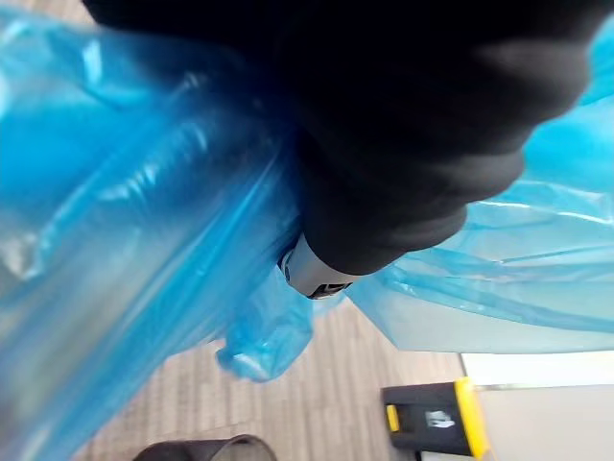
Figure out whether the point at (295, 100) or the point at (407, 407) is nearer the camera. The point at (295, 100) is closer.
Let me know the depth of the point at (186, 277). Depth: 5 in.
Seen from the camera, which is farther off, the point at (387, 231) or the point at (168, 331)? The farther one is the point at (168, 331).
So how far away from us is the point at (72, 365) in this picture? It's roughly 5 in from the lens.
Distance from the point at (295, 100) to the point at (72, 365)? Estimated: 6 in.
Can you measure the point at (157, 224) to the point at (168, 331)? Estimated: 2 in.
